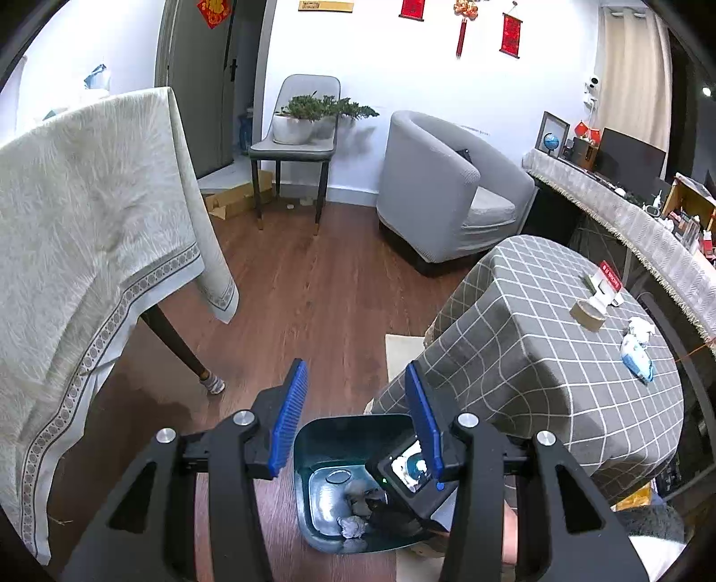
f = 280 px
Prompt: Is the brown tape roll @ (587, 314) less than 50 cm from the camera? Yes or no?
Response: yes

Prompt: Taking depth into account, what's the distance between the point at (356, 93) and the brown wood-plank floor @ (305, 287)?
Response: The straight-line distance between the point at (356, 93) and the brown wood-plank floor @ (305, 287) is 117.4 cm.

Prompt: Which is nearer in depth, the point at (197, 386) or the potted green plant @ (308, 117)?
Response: The point at (197, 386) and the potted green plant @ (308, 117) differ in depth, and the closer of them is the point at (197, 386).

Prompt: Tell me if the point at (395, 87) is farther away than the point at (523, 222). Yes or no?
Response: no

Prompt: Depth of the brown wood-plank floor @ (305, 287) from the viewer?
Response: The distance from the camera to the brown wood-plank floor @ (305, 287) comes out to 106.1 cm.

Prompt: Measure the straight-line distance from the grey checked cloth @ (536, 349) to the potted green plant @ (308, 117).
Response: The segment joining the grey checked cloth @ (536, 349) and the potted green plant @ (308, 117) has a length of 126.4 cm.

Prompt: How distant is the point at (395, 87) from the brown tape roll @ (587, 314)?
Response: Taking depth into account, the brown tape roll @ (587, 314) and the point at (395, 87) are 157.0 cm apart.

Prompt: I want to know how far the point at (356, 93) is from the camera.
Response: Relative to the camera, the point at (356, 93) sits at a depth of 127.9 cm.

